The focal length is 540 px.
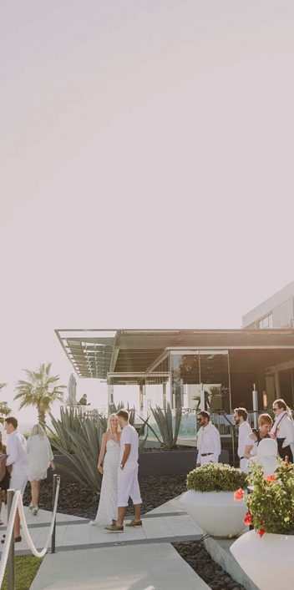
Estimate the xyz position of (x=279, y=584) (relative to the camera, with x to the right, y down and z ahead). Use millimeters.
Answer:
(866, 1895, 3543)

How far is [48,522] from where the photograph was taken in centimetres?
869

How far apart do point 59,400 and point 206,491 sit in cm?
3666

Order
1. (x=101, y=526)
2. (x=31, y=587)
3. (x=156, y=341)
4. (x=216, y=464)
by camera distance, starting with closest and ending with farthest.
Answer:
(x=31, y=587), (x=216, y=464), (x=101, y=526), (x=156, y=341)

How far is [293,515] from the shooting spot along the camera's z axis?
12.3 feet

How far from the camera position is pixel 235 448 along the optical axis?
1596 centimetres

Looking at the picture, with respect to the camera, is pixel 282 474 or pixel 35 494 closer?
pixel 282 474

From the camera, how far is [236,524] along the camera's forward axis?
600cm

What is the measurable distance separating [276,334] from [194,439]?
637 cm

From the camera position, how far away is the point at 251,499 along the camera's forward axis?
3.90m

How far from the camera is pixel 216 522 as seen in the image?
5984mm

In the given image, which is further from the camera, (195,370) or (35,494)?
(195,370)

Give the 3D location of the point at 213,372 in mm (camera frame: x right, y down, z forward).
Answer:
(2520, 2947, 20562)

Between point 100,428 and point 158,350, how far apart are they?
10.7 metres

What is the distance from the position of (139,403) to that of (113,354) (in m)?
10.3

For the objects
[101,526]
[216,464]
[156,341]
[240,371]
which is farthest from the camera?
[240,371]

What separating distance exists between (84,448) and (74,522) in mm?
2145

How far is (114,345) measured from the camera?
747 inches

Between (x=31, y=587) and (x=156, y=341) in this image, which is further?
(x=156, y=341)

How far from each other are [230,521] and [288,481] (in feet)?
7.83

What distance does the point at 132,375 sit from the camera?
30.0 meters

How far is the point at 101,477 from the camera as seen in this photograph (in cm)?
1030

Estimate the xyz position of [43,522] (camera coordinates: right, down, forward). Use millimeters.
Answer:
(-1663, 3646, 8664)
